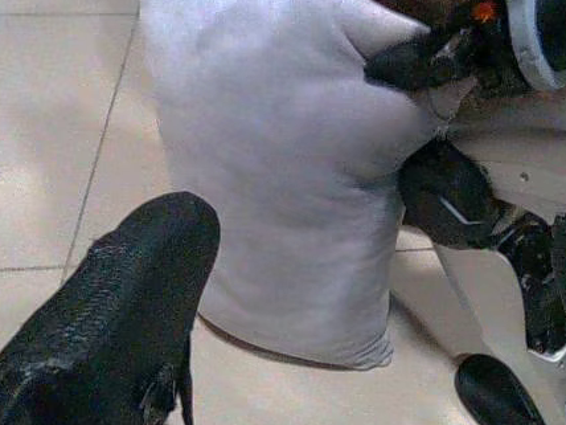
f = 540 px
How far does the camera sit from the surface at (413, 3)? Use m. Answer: 0.437 metres
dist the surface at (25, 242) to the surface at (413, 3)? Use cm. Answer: 55.5 centimetres
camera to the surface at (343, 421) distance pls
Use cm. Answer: 57.9 centimetres
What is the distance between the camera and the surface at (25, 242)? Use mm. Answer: 716 millimetres
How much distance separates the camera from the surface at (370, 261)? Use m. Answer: 0.500 metres
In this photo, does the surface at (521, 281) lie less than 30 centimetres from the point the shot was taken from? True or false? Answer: false
